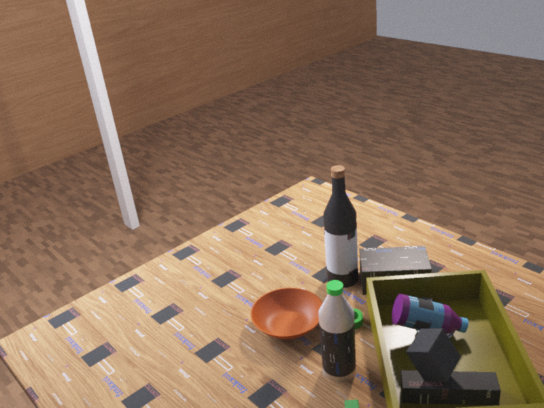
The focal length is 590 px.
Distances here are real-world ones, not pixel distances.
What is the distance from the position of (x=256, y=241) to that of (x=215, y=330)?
36.2 centimetres

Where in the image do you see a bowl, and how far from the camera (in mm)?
(286, 313), 1336 mm

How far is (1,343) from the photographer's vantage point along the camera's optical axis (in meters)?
1.347

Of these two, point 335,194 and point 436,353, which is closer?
point 436,353

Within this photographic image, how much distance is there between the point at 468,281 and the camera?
4.238ft

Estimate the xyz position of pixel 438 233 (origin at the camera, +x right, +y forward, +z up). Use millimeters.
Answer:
(445, 1561, -79)

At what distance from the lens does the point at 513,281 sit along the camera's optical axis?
53.54 inches

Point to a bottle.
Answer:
[426,315]

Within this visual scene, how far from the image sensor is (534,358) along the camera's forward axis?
3.786 ft

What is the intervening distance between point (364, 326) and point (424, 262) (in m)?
0.211

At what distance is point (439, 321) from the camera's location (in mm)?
1173

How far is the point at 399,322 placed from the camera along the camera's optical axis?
117.8cm

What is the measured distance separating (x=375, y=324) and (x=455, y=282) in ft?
0.786

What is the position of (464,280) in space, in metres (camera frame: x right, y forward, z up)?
(0.425, 1.291, -0.169)

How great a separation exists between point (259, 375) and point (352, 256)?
0.357 meters

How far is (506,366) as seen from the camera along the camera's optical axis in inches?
44.78

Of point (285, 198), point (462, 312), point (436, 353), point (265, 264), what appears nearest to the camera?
point (436, 353)

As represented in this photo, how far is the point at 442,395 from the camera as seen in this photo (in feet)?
3.489

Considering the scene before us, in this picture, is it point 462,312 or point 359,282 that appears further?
point 359,282

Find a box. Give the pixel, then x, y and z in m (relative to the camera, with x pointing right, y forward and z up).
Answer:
(451,389), at (0.324, 1.053, -0.333)
